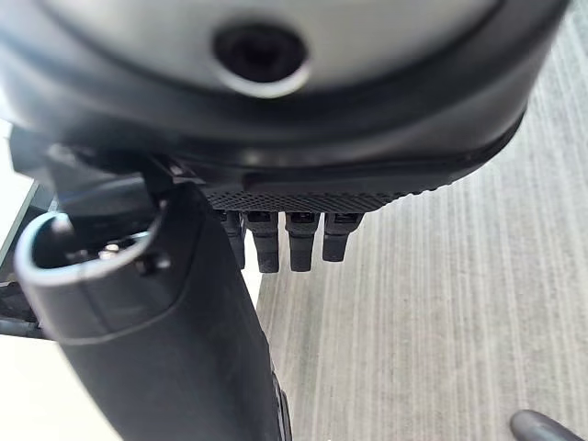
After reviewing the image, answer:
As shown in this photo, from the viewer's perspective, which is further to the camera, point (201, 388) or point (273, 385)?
point (273, 385)

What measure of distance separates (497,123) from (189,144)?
6.4cm

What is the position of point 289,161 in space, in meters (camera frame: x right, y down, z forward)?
(-0.001, -0.015, 0.060)

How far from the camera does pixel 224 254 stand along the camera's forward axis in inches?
2.65

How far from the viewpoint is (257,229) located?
5.92 inches

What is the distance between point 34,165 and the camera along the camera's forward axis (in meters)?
0.052

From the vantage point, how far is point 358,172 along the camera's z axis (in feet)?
0.214

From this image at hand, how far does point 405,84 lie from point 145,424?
8.8 centimetres

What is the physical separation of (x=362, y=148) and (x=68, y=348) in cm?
7.0

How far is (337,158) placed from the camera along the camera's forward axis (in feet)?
0.200

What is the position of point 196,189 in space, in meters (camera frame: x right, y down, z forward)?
(-0.022, -0.009, 0.064)

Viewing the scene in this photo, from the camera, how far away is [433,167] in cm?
6.5

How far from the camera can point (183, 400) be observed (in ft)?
0.199

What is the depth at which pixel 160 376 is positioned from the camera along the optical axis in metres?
0.057

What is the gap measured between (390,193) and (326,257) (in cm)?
10.2

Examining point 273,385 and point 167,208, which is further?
point 273,385

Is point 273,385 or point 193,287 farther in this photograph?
point 273,385

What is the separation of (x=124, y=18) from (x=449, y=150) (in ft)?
0.212

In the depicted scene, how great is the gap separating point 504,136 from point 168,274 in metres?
0.079

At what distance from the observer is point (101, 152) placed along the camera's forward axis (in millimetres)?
55

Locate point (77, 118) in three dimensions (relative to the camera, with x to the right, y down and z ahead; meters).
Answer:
(-0.039, -0.020, 0.050)
